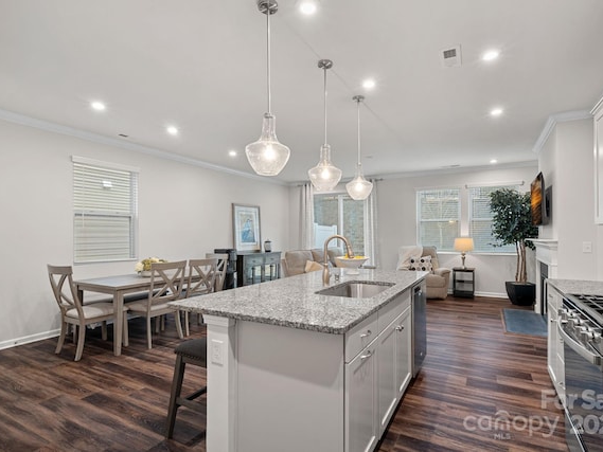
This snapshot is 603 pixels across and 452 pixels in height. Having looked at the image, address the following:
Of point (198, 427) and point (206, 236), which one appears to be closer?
point (198, 427)

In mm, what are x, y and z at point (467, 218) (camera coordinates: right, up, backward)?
(3447, 153, -6941)

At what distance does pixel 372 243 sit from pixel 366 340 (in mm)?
6107

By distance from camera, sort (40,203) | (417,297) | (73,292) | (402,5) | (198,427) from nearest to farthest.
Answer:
(402,5), (198,427), (417,297), (73,292), (40,203)

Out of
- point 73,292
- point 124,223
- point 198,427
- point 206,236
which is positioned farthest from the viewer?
point 206,236

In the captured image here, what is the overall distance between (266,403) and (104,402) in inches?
67.3

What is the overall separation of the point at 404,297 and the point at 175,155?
4605 millimetres

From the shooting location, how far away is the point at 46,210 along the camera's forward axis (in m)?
4.21

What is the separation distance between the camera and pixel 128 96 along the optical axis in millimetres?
3363

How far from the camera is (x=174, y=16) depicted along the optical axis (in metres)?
2.12

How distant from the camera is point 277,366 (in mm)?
1688

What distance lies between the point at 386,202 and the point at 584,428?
6.33 m

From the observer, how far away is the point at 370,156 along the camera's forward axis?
5.86 metres

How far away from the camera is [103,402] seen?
8.74ft

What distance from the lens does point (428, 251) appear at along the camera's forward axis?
7000 mm

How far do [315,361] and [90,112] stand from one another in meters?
3.76

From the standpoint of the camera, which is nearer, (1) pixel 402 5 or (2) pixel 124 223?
(1) pixel 402 5

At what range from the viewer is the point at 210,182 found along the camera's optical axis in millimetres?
6517

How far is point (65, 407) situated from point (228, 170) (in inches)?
196

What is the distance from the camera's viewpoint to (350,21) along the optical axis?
2.13 metres

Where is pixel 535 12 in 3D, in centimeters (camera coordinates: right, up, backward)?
(142, 129, -201)

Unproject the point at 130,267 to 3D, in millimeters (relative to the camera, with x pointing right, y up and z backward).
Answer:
(-2517, -612, -5114)

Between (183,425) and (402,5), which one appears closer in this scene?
(402,5)
